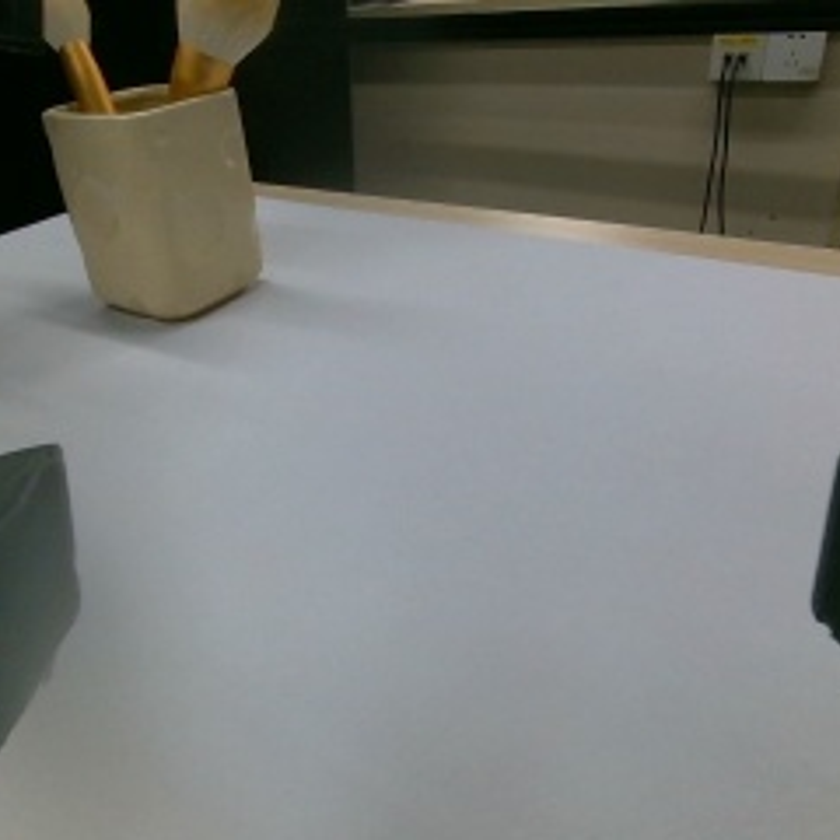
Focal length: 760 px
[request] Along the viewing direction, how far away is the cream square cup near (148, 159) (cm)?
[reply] It's 36.5 centimetres away.
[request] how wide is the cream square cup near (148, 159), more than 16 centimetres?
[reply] no
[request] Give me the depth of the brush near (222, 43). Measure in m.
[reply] It's 0.373 metres away.
